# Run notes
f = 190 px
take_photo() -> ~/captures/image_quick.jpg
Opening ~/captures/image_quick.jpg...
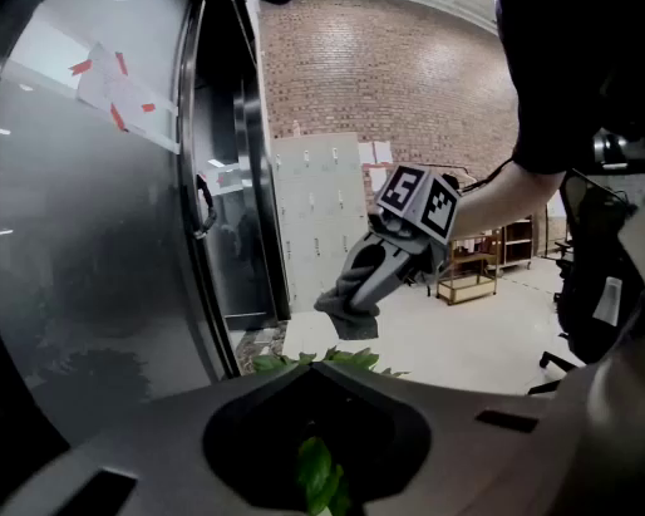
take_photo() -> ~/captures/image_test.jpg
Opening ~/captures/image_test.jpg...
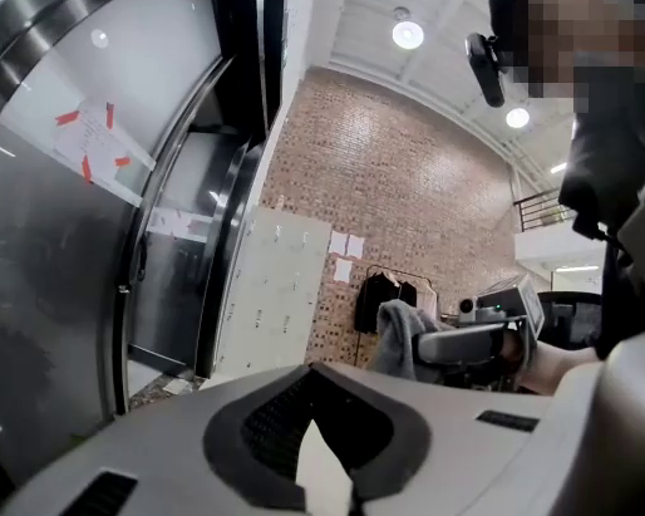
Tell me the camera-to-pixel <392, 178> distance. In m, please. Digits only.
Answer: 2.31
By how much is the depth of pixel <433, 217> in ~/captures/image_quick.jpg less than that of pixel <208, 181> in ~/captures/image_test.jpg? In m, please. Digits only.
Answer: 1.28
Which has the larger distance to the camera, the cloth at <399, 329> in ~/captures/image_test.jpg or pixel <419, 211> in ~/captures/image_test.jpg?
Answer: pixel <419, 211> in ~/captures/image_test.jpg
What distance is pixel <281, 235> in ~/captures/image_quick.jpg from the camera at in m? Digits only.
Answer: 1.71
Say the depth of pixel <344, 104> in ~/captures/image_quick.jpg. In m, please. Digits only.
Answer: 1.75
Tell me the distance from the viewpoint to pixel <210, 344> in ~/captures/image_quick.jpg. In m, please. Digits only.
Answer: 0.72
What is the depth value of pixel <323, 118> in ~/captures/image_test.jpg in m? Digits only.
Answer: 2.20
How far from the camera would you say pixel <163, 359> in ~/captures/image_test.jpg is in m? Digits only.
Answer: 1.14
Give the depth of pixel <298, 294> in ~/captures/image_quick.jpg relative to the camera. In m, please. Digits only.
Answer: 1.81
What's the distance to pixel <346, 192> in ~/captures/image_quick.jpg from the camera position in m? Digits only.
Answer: 1.80
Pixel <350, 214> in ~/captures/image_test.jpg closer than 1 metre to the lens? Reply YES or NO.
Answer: NO.
